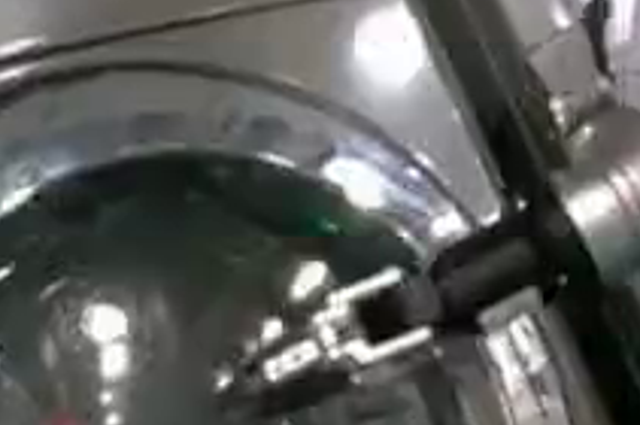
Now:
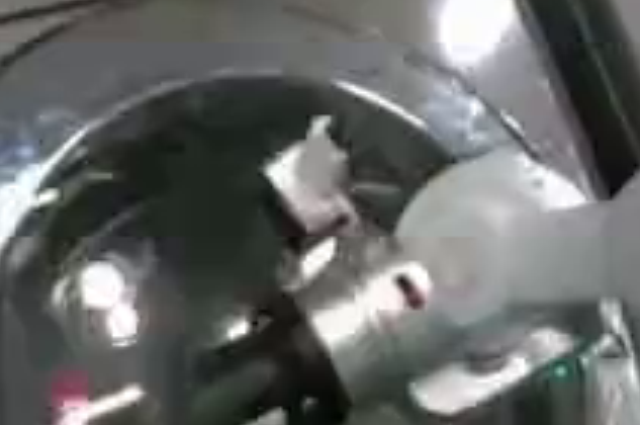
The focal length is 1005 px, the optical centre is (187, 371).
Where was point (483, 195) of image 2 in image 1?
moved
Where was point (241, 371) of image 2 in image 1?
moved
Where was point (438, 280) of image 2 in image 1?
moved
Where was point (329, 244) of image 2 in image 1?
moved
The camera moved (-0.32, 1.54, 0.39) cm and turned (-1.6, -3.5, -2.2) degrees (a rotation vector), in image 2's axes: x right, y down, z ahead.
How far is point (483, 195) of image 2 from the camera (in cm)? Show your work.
In image 1: it moved, so can't triangulate
Depth by eye ≈ 45.7 cm
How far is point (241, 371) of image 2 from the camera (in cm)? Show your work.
In image 1: it moved, so can't triangulate
Depth by eye ≈ 45.3 cm
